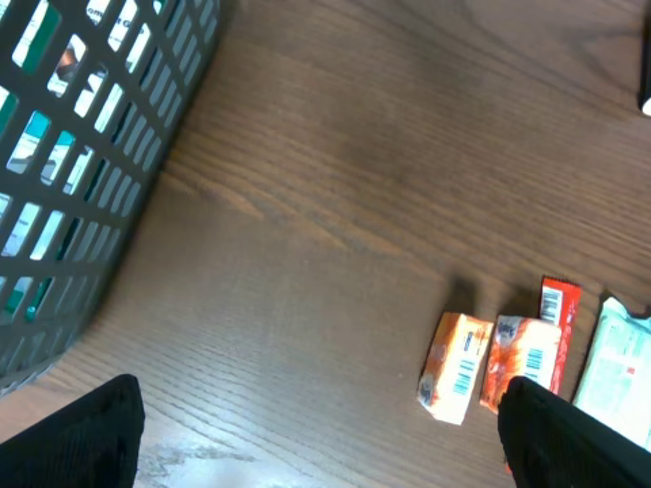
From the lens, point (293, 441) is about 34.8 centimeters away.
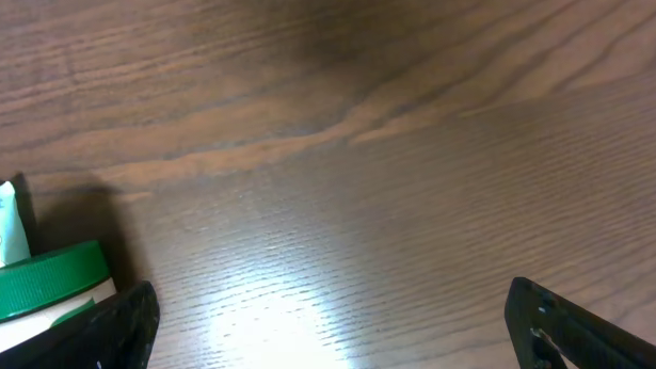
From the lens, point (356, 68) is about 23.1 centimeters away.
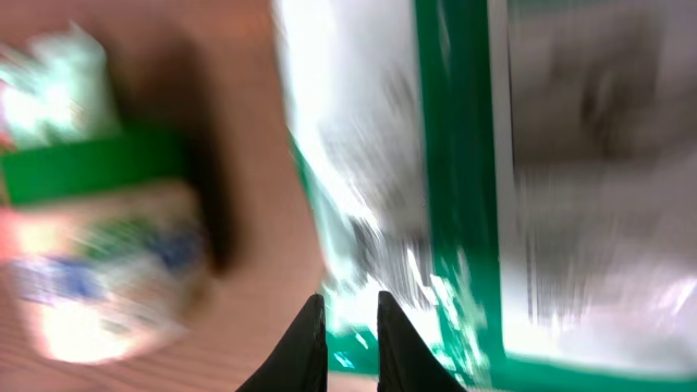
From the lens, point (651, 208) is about 9.8 centimeters away.
